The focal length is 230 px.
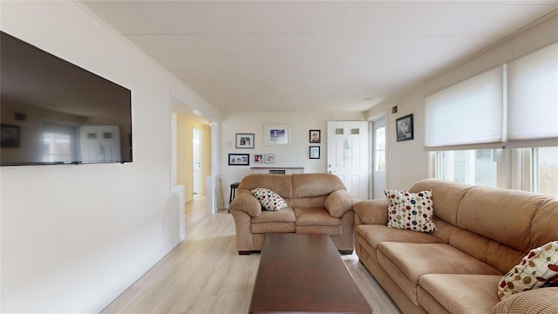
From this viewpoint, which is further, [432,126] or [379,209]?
[432,126]

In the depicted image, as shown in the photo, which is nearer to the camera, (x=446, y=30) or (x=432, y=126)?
(x=446, y=30)

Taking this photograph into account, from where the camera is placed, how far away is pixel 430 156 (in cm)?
311

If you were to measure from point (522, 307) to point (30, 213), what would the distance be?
2.44 metres

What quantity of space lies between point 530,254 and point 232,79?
3.18 metres

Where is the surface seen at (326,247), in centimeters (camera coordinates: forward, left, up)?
(194, -41, -78)

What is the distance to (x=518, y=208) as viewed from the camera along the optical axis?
4.89 ft

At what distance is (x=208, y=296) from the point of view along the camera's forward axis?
6.38 feet

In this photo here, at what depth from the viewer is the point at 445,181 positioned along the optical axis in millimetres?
2338

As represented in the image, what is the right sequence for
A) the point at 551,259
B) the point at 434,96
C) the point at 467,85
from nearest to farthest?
the point at 551,259 < the point at 467,85 < the point at 434,96

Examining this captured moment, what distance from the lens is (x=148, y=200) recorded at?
7.93 feet

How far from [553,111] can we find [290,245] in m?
2.25

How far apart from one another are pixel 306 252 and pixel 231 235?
1.95 metres

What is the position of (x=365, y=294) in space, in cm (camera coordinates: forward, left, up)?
(198, -76, -120)

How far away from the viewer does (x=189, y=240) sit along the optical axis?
10.8ft

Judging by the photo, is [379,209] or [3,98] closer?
[3,98]

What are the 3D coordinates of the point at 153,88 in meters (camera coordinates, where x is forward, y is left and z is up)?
(2.52, 1.40, 0.76)

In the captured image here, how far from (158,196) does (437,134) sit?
3.55 meters

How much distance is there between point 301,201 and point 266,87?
71.3 inches

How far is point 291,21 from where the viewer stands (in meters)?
1.77

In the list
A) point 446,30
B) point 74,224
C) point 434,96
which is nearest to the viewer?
point 74,224

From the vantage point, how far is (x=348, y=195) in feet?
9.67

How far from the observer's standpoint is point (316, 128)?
5.45 metres
